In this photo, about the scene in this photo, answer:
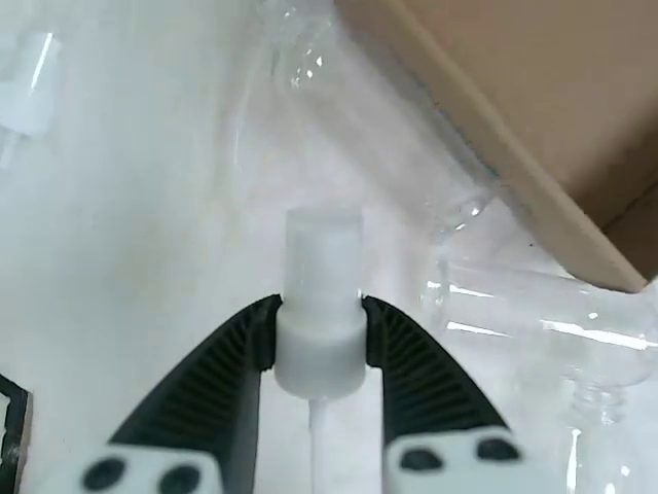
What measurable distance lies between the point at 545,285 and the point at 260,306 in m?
0.16

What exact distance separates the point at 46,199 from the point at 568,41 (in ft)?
0.82

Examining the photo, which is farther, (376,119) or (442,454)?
(376,119)

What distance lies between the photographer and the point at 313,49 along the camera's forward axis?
0.698 feet

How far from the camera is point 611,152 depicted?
21.5 centimetres

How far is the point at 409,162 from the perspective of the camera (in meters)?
0.22

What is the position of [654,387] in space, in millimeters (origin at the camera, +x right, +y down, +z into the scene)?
(165, 72, 232)

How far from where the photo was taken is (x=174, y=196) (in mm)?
220

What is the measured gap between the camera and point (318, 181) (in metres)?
0.22

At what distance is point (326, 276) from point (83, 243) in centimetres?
15.3

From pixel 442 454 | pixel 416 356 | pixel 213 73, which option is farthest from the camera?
pixel 213 73

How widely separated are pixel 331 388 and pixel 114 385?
0.15 meters

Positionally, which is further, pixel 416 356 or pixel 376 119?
pixel 376 119

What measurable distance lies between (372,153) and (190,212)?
0.295 feet

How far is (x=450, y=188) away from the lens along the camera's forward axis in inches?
8.63

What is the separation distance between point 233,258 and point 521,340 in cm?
14.4

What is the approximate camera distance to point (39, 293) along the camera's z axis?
0.732 ft

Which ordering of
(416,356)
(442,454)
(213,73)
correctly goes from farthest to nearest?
(213,73) → (416,356) → (442,454)

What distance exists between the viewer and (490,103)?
0.21 m

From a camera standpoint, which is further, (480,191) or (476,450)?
(480,191)

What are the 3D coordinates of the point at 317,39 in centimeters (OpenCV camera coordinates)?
(-0.3, -9.3, 21.2)

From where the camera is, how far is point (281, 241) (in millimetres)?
221

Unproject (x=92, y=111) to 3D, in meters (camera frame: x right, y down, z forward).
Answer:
(-0.106, -0.060, 0.215)
